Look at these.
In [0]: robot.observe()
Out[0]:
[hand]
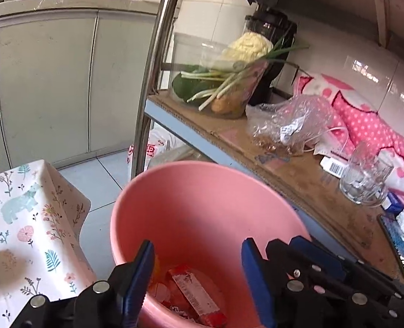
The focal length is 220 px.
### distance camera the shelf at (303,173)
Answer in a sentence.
The depth is 0.355 m.

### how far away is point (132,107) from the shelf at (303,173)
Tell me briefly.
0.911 m or so.

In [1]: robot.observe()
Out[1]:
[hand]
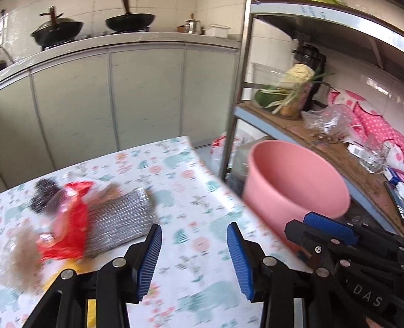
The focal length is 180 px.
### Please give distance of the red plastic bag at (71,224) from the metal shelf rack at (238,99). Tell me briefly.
About 0.618 m apart.

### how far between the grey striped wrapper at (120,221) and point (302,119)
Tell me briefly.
Roughly 0.627 m.

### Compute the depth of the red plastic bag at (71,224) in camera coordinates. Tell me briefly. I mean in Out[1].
Around 0.175 m.

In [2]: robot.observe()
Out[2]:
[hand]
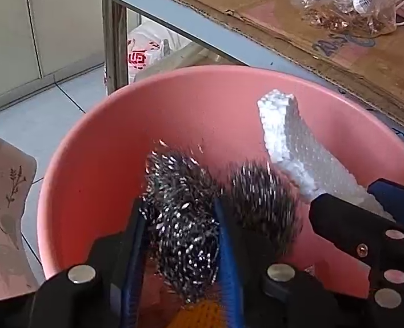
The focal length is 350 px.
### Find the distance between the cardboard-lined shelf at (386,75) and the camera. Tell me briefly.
Roughly 0.262 m.

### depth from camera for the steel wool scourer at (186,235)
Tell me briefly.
Depth: 0.110 m.

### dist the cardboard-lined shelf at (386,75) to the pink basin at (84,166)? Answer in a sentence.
I get 0.246 m.

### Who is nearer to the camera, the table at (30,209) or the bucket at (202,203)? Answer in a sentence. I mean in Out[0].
The nearer one is the table.

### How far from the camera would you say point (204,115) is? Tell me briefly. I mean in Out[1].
1.181 m.

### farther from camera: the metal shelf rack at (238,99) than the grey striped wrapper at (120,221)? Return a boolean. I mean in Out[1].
true

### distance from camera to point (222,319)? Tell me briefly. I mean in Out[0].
Looks like 0.309 m.

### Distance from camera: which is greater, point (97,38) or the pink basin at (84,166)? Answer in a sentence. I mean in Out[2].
The farther one is point (97,38).

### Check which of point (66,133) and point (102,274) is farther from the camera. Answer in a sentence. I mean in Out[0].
Point (66,133) sits farther back.

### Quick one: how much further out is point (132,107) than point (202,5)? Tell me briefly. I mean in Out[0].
Around 0.249 m deeper.

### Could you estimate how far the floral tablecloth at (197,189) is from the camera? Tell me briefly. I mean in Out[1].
Roughly 0.301 m from the viewpoint.

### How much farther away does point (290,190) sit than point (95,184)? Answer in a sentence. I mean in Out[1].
My estimate is 0.175 m.

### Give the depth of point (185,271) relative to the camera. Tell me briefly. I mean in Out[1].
0.184 m from the camera.

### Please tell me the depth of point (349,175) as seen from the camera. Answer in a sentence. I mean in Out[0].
Its depth is about 0.327 m.

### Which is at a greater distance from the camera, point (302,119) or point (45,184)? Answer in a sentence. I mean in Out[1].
My answer is point (302,119).

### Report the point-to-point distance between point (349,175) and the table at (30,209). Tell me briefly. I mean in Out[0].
Roughly 0.473 m in a straight line.

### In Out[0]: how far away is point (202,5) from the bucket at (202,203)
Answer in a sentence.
I get 0.888 m.

